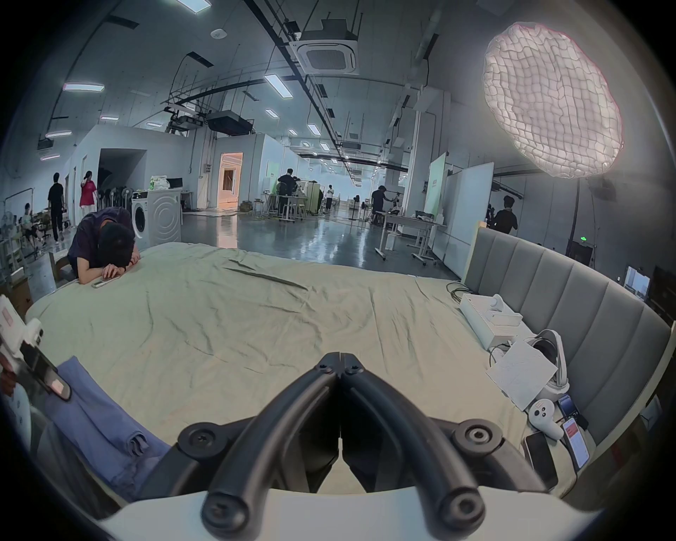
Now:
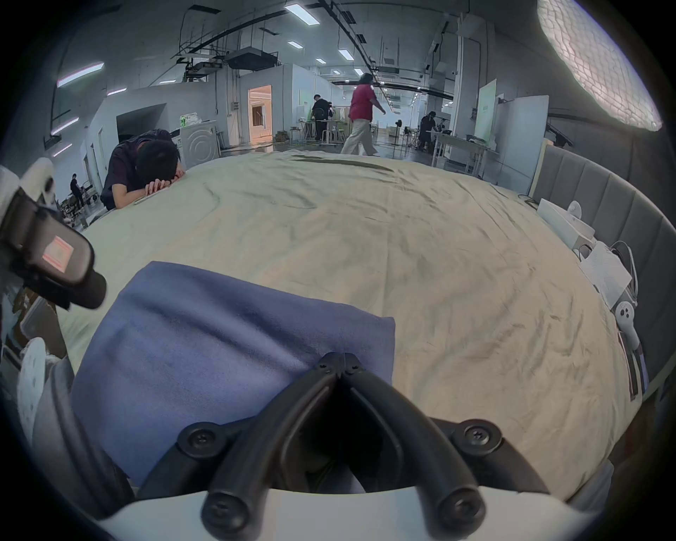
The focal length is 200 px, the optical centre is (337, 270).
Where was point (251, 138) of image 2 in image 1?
[218, 204]
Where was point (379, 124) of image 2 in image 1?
[340, 196]
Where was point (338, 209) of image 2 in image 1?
[229, 357]
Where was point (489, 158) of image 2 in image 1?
[438, 230]
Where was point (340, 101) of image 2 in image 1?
[305, 173]
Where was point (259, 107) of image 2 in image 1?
[231, 171]
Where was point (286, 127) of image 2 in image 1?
[251, 197]
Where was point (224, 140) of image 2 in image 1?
[192, 201]
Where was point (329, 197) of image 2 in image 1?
[229, 339]
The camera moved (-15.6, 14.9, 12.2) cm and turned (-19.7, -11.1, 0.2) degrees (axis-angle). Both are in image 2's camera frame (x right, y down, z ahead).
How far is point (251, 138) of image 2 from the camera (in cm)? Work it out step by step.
Match in image 1: (218, 204)
Lens distortion: too large to triangulate
Depth ≈ 590.1 cm
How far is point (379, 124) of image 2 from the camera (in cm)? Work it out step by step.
Match in image 1: (340, 196)
Lens distortion: too large to triangulate
Depth ≈ 541.8 cm
